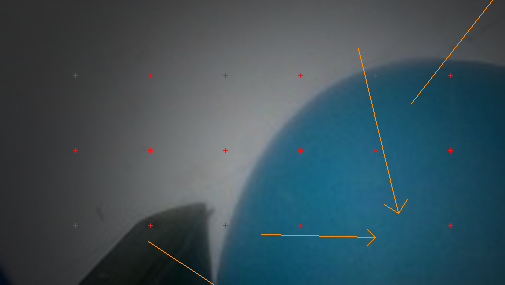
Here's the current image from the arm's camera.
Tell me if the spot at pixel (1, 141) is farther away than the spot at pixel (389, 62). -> Yes
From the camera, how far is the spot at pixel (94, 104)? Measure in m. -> Approximately 0.242 metres
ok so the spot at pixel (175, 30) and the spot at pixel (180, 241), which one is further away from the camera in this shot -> The spot at pixel (175, 30)
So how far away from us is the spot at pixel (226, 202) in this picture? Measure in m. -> Approximately 0.233 metres
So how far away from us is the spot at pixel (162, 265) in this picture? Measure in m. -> Approximately 0.088 metres
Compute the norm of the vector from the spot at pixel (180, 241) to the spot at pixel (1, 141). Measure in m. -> Approximately 0.183 metres
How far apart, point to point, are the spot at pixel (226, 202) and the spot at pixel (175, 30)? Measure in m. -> Approximately 0.068 metres
